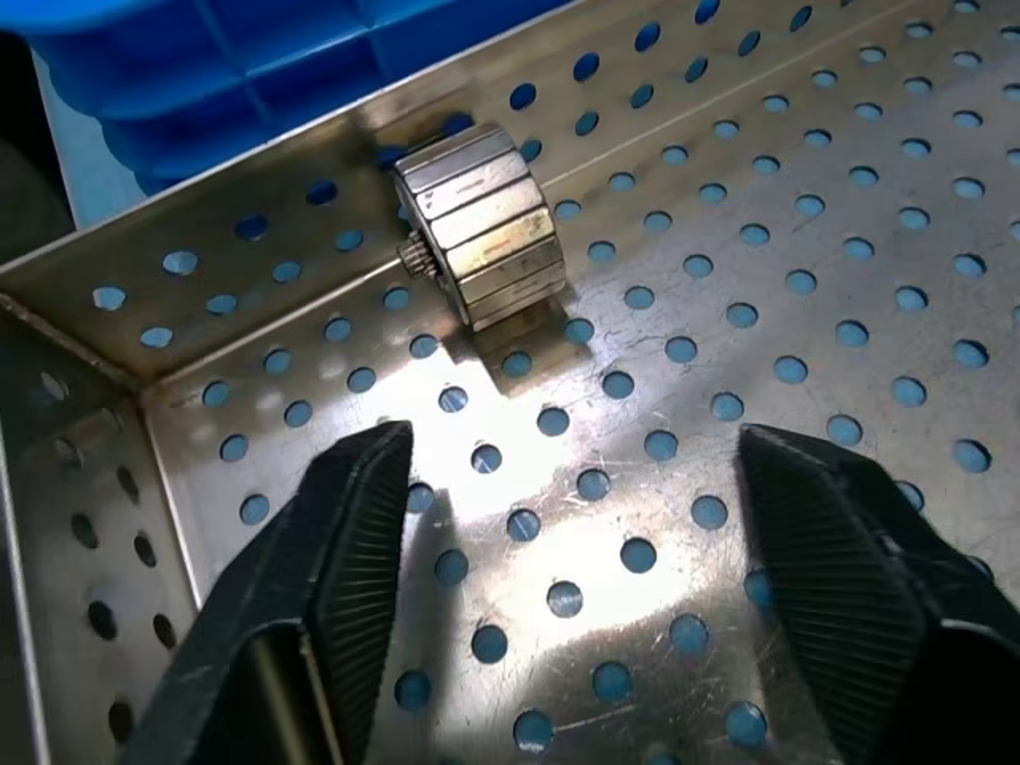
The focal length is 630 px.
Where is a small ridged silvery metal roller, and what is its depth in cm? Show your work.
Location: (483, 239)
Edge pixels: (431, 146), (514, 311)
Apparent size = sqrt((514 - 431)^2 + (311 - 146)^2) = 185 px
Physical size ≈ 3.5 cm
Distance = focal length * physical size / apparent size = 630 * 3.5 / 185 = 11.9 cm
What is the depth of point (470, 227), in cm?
11.3
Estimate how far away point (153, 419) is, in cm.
13.2
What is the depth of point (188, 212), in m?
0.11
